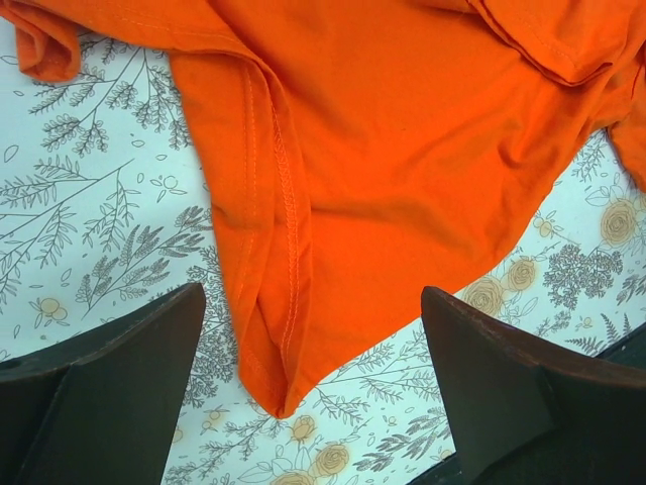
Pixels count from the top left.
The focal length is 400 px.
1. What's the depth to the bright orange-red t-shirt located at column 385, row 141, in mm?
274
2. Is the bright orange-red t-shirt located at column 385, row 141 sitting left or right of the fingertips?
right
